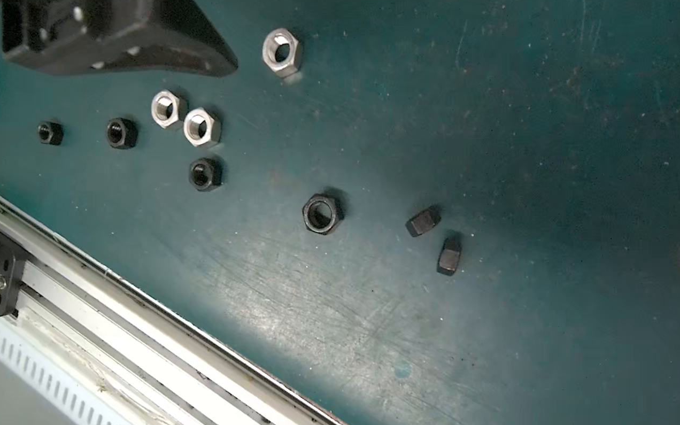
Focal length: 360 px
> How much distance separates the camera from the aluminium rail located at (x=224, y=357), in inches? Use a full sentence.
In this image, the depth of the aluminium rail located at (x=224, y=357) is roughly 10.4 inches.
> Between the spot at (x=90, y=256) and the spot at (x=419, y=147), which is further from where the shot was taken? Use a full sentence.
When the spot at (x=419, y=147) and the spot at (x=90, y=256) are compared by camera distance, the farther is the spot at (x=90, y=256).
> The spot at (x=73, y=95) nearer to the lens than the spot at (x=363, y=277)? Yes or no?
no
